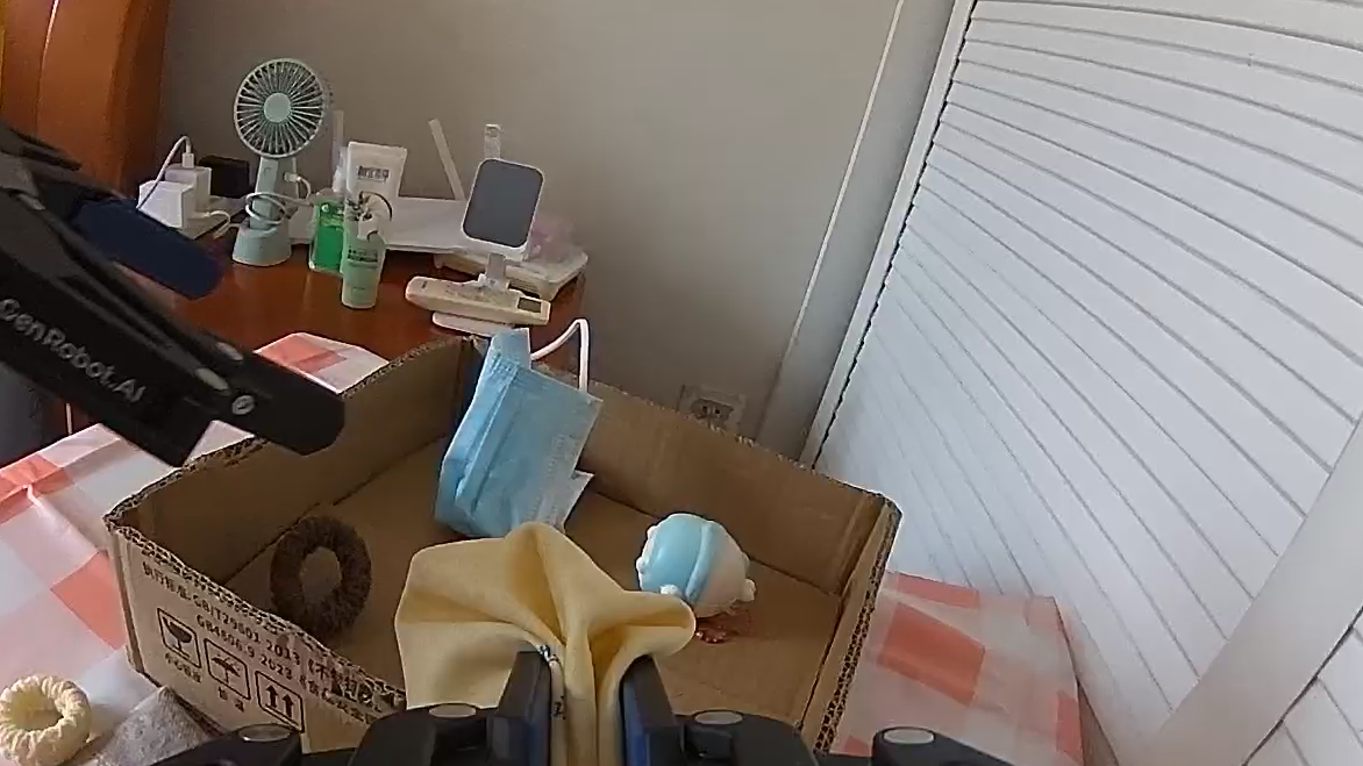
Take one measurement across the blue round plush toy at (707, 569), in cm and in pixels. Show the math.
Real span ≈ 5.7 cm
Opposite edges: (645, 540), (754, 591)
Span in pixels = √((754 - 645)² + (591 - 540)²) = 120 px
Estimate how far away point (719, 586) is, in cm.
37.9
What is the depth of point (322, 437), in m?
0.211
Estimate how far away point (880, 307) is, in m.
0.932
